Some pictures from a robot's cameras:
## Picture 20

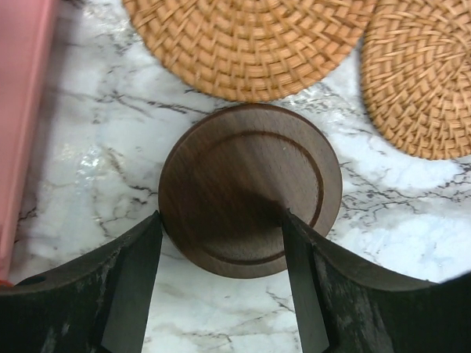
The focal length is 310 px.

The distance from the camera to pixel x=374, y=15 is 13.1 cm.
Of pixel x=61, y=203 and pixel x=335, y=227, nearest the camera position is pixel x=61, y=203.
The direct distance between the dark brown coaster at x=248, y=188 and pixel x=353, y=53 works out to 7.8 cm.
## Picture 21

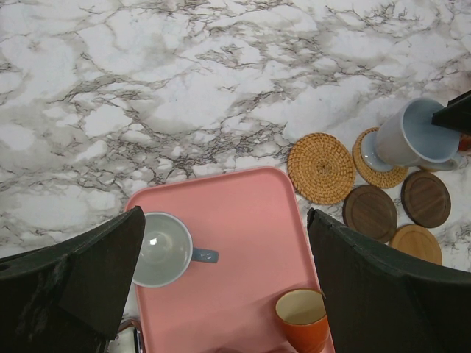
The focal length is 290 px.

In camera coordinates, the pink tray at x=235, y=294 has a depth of 35.8 cm.
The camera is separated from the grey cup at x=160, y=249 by 29.9 cm.
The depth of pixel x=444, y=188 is 46.1 cm.
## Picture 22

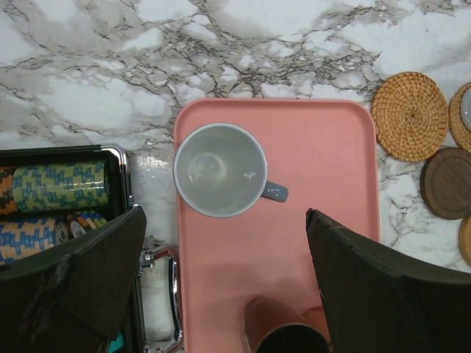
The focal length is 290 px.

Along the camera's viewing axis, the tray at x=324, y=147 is 31.9 cm out.
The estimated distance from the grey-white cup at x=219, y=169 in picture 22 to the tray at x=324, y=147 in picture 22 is 12.1 cm.
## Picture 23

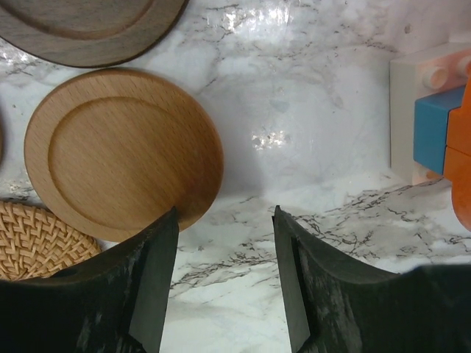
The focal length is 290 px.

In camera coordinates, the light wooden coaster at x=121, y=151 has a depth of 13.4 cm.
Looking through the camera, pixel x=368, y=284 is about 4.3 cm away.
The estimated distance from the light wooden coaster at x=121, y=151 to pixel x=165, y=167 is 2.1 cm.
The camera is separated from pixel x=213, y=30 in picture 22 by 29.7 cm.
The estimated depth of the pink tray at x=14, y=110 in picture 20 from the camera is 12.6 cm.
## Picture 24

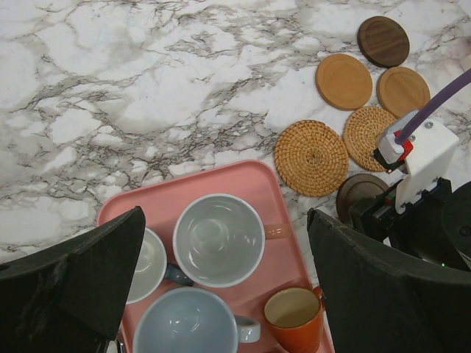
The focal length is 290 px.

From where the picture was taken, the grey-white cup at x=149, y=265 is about 27.8 cm away.
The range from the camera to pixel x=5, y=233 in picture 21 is 31.8 cm.
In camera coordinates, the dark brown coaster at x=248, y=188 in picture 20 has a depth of 14.5 cm.
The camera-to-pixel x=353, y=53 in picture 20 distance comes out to 13.8 cm.
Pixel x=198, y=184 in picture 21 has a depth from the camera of 37.4 cm.
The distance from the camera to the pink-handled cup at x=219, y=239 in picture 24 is 31.4 cm.
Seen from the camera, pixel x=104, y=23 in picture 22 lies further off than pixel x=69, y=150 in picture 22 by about 3.9 cm.
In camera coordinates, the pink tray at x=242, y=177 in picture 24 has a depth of 37.1 cm.
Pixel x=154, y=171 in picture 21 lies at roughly 37.0 cm from the camera.
